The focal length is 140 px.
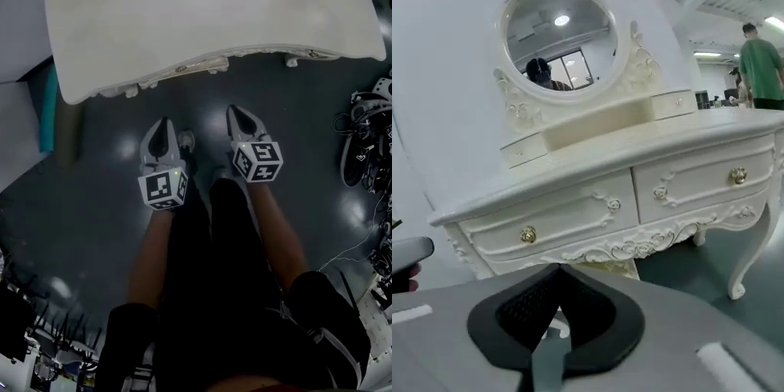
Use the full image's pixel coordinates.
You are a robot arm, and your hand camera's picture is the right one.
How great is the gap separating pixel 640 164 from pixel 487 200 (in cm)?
24.6

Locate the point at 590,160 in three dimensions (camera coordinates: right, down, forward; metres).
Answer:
(0.003, -0.049, 0.200)

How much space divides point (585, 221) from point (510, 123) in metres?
0.511

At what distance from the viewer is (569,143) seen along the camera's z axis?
1.591ft

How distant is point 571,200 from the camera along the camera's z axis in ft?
0.780

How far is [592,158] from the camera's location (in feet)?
0.661

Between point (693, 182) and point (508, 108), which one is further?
point (508, 108)

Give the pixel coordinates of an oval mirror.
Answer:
(558, 27)

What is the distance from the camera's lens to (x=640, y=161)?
0.207m

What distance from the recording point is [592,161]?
0.652 ft

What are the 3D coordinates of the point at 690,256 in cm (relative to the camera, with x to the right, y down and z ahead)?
(60.2, 34.8, 75.6)

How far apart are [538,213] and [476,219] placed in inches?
4.88

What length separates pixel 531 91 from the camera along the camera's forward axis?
441 millimetres

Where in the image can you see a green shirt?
(760, 59)

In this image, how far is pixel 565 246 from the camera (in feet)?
0.902

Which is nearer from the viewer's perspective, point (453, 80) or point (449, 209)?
point (449, 209)

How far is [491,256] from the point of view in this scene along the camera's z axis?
265 millimetres

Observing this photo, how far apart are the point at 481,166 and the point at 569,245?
600 millimetres

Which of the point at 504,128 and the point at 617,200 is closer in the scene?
the point at 617,200
